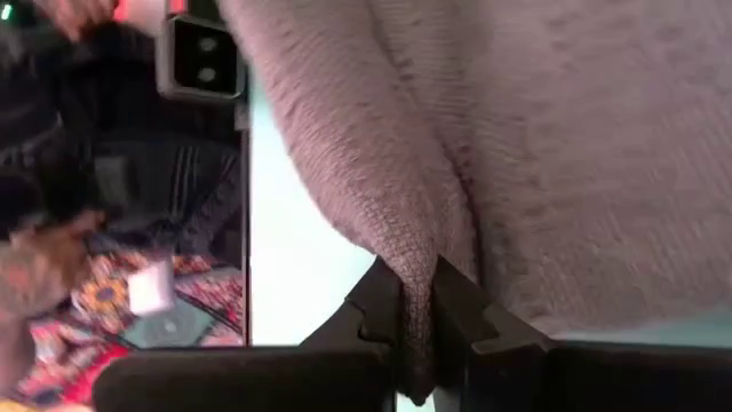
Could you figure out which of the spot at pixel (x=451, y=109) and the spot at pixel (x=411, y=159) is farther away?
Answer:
spot at pixel (x=451, y=109)
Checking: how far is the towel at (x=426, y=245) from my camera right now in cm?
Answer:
9.4
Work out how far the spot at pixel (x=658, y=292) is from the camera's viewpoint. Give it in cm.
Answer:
9.9
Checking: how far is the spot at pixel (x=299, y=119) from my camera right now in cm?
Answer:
11.0
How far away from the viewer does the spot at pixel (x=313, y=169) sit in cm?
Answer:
10.7
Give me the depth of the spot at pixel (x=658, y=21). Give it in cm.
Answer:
9.9
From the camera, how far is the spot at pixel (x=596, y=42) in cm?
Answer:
10.9
